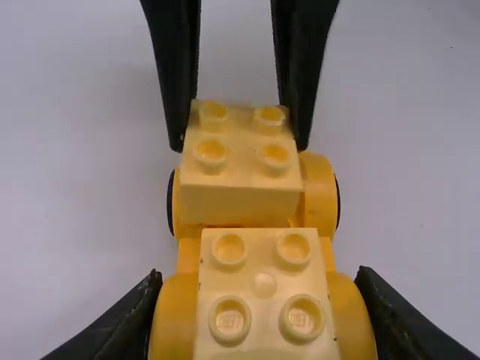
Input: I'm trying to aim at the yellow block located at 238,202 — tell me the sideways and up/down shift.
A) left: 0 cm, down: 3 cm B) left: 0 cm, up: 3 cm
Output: B
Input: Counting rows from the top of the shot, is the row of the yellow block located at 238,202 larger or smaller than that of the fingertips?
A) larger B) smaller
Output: B
